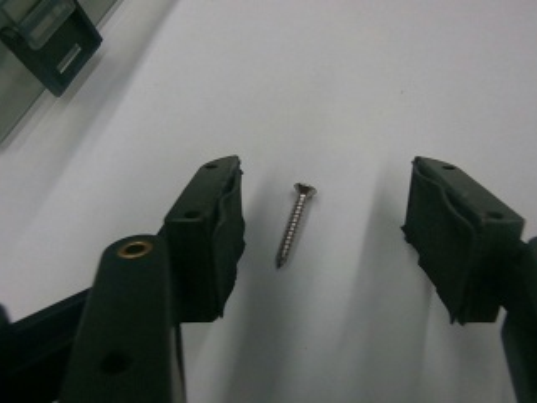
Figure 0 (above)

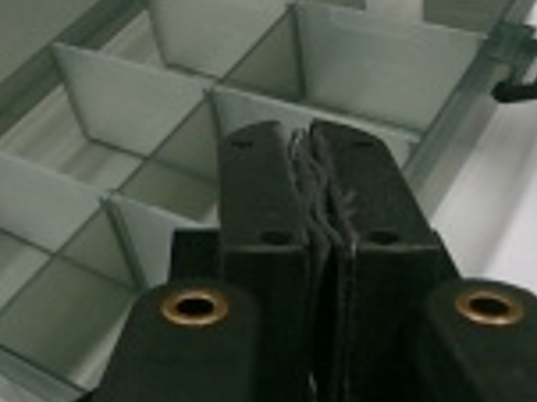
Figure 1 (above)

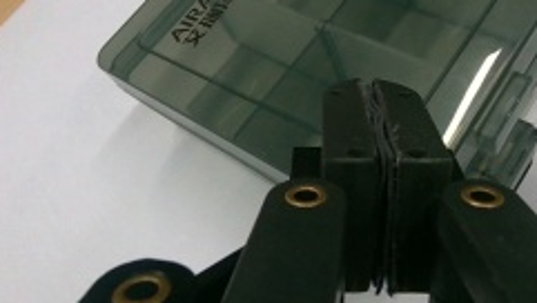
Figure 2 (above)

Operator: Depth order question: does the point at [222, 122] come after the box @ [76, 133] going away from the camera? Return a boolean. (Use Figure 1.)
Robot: False
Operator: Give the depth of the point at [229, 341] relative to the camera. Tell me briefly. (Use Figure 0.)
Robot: Somewhere near 0.09m.
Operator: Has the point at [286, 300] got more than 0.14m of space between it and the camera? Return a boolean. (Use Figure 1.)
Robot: False
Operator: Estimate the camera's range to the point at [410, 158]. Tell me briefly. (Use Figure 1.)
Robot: Around 0.19m.
